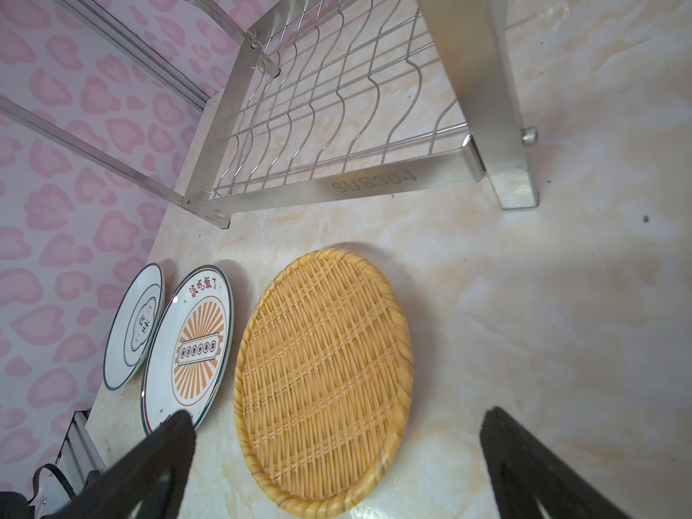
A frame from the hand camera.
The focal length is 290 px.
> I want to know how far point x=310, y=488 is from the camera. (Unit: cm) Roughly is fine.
approximately 20 cm
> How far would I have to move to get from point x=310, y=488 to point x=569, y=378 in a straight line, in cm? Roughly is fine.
approximately 17 cm
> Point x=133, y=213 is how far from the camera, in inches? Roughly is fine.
approximately 26 in
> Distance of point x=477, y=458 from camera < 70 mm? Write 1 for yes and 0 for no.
0
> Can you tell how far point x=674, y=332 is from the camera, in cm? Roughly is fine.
approximately 14 cm
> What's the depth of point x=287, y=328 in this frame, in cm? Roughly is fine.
approximately 27 cm
